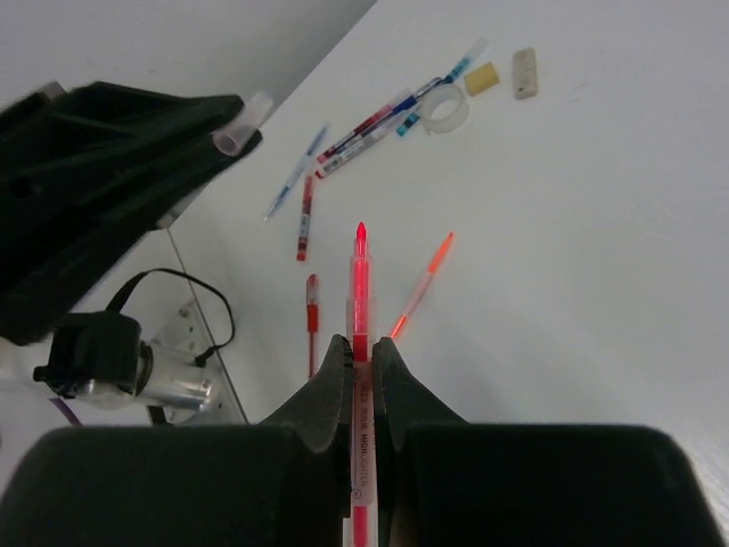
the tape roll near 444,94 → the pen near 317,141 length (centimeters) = 17.6
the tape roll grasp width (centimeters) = 5.0
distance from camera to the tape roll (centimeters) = 49.2
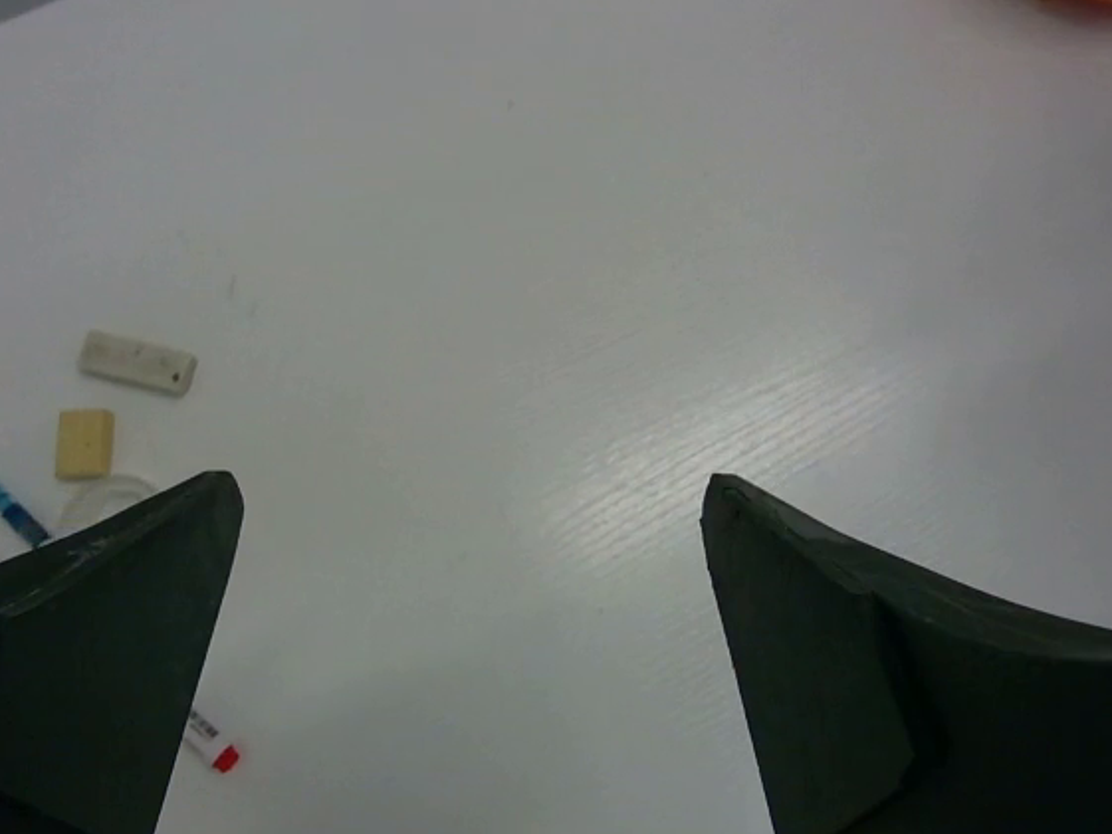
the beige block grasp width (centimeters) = 2.5
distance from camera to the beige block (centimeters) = 36.6
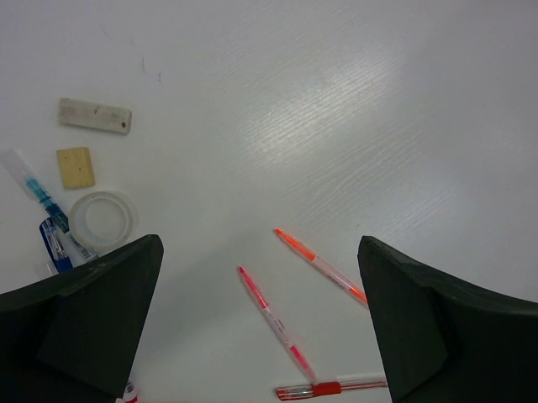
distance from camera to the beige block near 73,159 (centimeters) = 26.5
